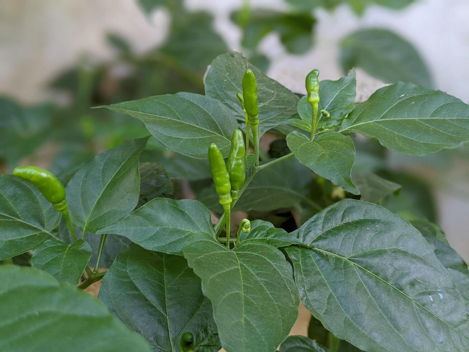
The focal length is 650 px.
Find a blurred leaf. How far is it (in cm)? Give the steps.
Pixel: (267, 91)
Edge pixels: (210, 67), (293, 116)
Apparent size = sqrt((293 - 210)^2 + (116 - 67)^2) = 96 px
True size ≈ 4.6 cm
Distance = focal length * true size / apparent size = 650 * 4.6 / 96 = 31.1 cm
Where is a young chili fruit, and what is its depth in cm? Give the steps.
Pixel: (237, 163)
Edge pixels: (236, 199), (237, 128)
Apparent size = sqrt((237 - 236)^2 + (199 - 128)^2) = 71 px
True size ≈ 2.8 cm
Distance = focal length * true size / apparent size = 650 * 2.8 / 71 = 25.6 cm
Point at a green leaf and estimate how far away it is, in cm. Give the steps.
Pixel: (183, 122)
Edge pixels: (102, 107), (231, 133)
Apparent size = sqrt((231 - 102)^2 + (133 - 107)^2) = 132 px
True size ≈ 5.7 cm
Distance = focal length * true size / apparent size = 650 * 5.7 / 132 = 28.1 cm
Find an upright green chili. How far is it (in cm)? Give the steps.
Pixel: (221, 182)
Edge pixels: (214, 143), (229, 247)
Apparent size = sqrt((229 - 214)^2 + (247 - 143)^2) = 105 px
True size ≈ 4.1 cm
Distance = focal length * true size / apparent size = 650 * 4.1 / 105 = 25.4 cm
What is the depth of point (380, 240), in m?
0.269
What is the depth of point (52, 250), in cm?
26.3
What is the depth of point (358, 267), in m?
0.264
